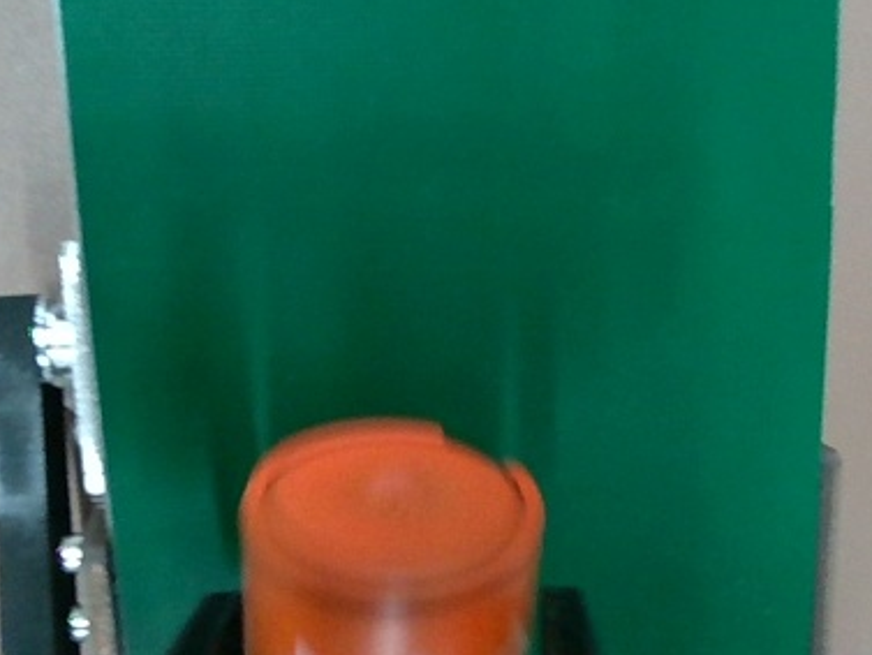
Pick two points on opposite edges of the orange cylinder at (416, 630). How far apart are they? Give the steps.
Real span ≈ 4.5 cm
Edge pixels: (246, 630), (528, 630)
Span in the image = 528 - 246 = 282 px
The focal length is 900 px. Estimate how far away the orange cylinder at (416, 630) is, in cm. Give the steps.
Depth = focal length · real span / span in the image = 900 · 4.5 / 282 = 14.4 cm
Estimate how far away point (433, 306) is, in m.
0.171
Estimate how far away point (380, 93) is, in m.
0.162
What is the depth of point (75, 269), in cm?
15.7
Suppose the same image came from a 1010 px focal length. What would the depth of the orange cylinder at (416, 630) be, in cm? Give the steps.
Depth = focal length · real span / span in the image = 1010 · 4.5 / 282 = 16.1 cm
